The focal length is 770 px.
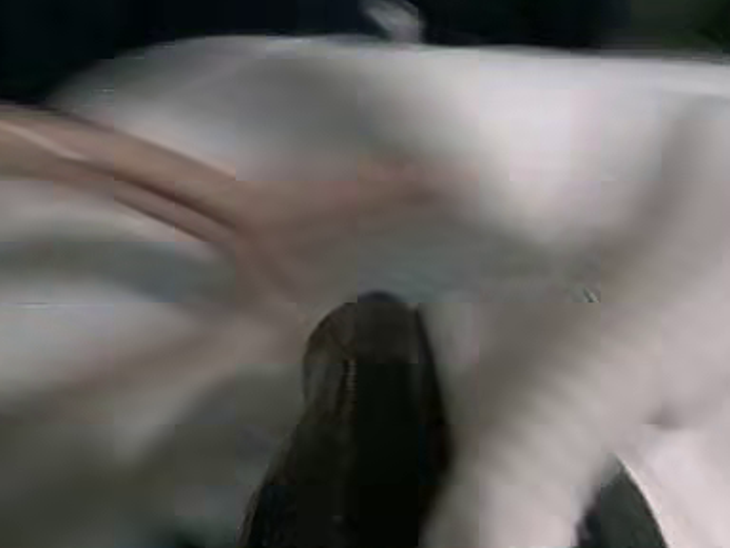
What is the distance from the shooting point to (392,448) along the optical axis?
6.4 cm

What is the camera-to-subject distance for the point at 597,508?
6.4 centimetres

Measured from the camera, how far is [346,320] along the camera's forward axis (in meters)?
0.077

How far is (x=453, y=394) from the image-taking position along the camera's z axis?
0.071 metres

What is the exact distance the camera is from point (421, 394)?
7.0 centimetres
